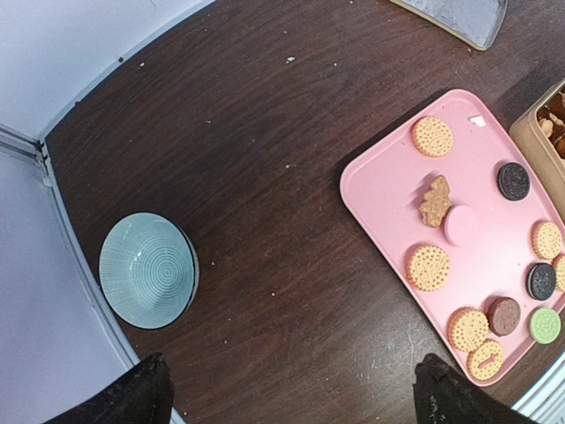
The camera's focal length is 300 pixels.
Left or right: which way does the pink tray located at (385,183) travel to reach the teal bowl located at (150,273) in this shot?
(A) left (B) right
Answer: A
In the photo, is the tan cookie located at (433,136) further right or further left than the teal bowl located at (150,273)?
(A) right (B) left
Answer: A
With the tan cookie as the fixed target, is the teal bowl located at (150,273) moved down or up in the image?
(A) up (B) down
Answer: A
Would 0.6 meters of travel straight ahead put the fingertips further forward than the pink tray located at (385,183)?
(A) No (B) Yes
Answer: B
